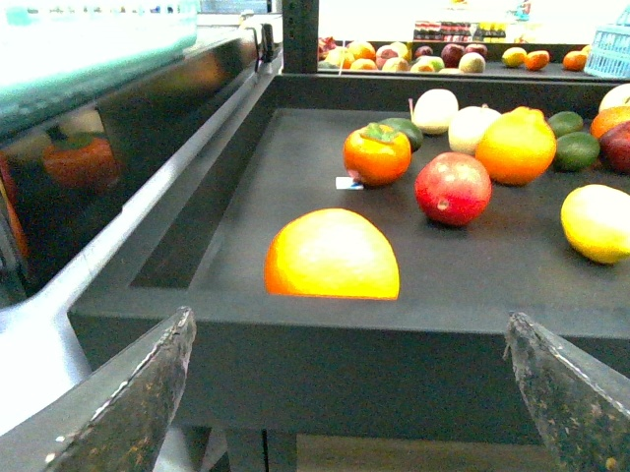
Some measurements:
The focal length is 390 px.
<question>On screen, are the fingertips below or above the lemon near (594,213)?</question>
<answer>Below</answer>
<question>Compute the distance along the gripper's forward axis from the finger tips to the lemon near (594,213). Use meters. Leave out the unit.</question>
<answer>0.247</answer>
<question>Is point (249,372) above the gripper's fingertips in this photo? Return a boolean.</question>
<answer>False</answer>
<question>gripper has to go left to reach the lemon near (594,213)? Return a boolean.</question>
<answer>False</answer>
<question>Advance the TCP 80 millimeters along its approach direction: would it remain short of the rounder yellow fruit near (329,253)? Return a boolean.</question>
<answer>True</answer>
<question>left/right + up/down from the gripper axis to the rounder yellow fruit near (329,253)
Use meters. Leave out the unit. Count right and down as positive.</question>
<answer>(0.001, 0.060)</answer>
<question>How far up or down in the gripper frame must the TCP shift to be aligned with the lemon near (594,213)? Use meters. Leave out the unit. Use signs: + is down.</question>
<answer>0.090</answer>
